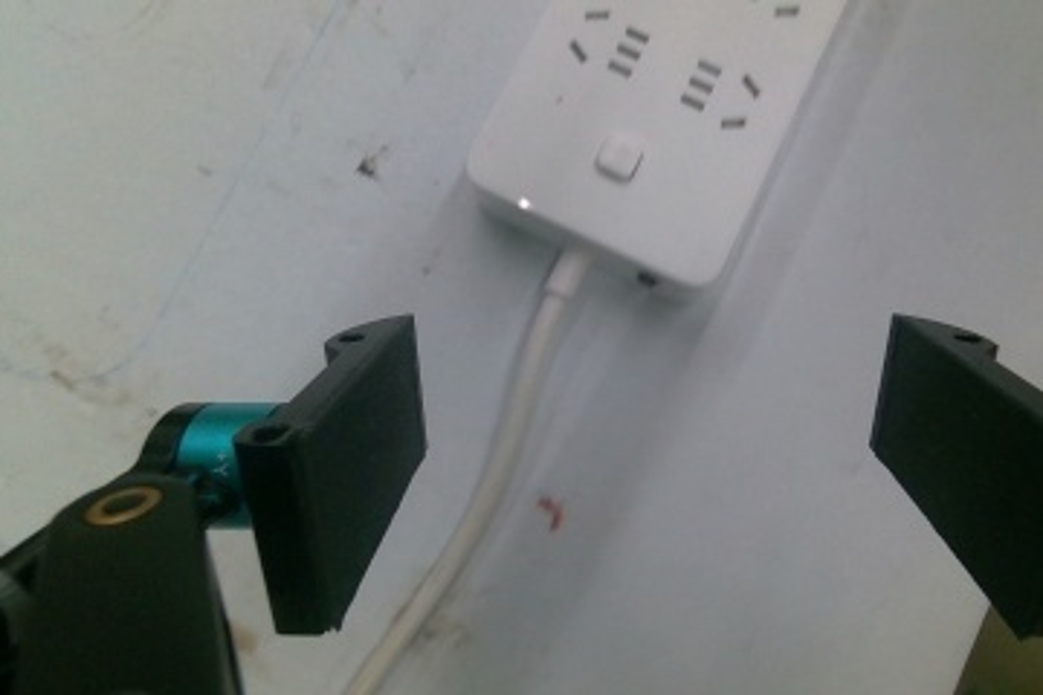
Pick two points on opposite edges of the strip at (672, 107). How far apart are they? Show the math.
Real span: about 8.4 cm
Edge pixels: (531, 42), (775, 155)
Span in pixels = sqrt((775 - 531)^2 + (155 - 42)^2) = 269 px
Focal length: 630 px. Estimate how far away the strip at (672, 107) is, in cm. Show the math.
Depth = focal length * real span / span in pixels = 630 * 8.4 / 269 = 19.7 cm
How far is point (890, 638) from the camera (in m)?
0.207
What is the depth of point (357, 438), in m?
0.086
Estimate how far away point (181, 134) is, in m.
0.224
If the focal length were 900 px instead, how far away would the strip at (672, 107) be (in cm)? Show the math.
Depth = focal length * real span / span in pixels = 900 * 8.4 / 269 = 28.1 cm
